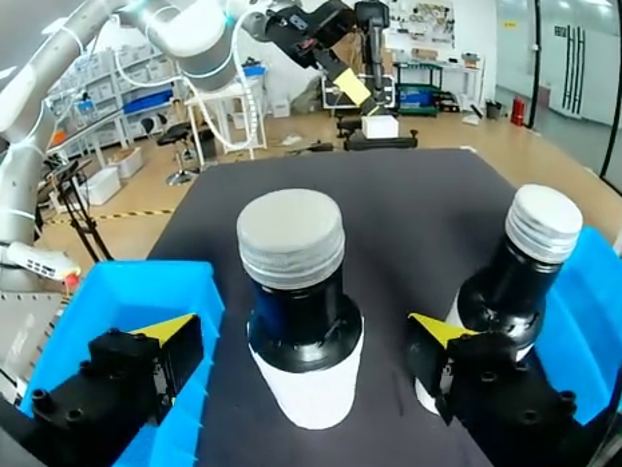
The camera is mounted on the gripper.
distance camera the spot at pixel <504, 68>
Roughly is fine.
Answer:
3.23 meters.
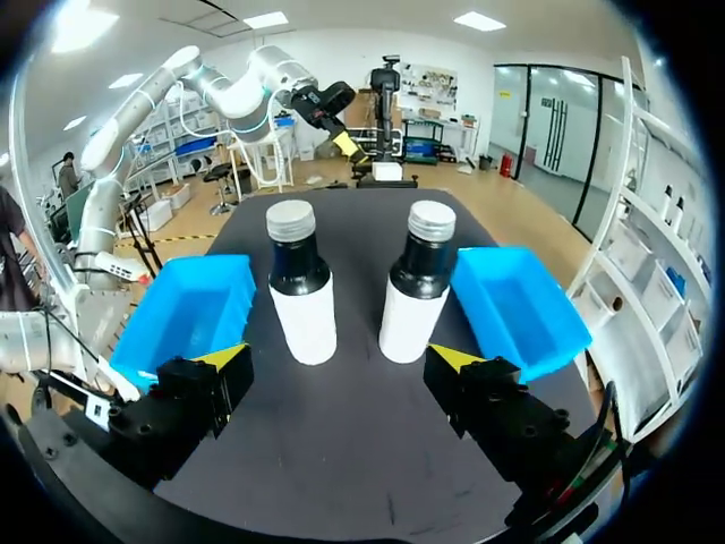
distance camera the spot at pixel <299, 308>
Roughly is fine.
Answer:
0.22 meters.
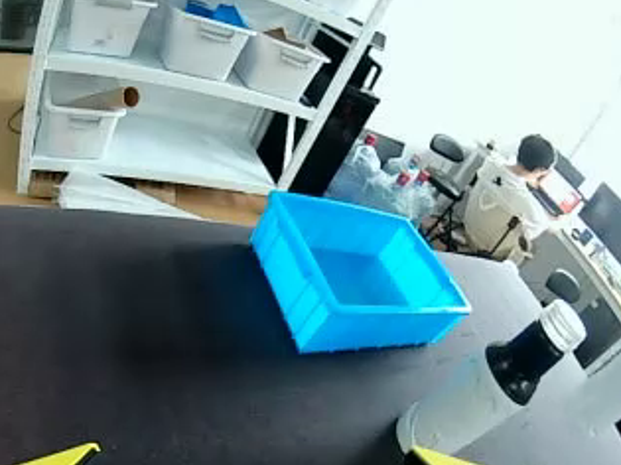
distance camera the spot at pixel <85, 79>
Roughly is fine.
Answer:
1.44 meters.
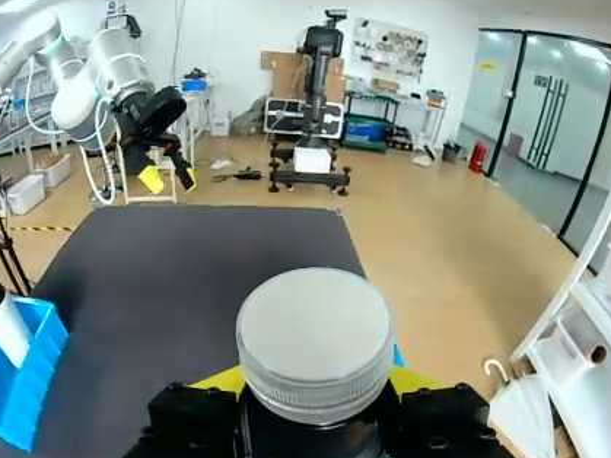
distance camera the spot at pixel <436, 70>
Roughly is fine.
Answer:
3.94 meters.
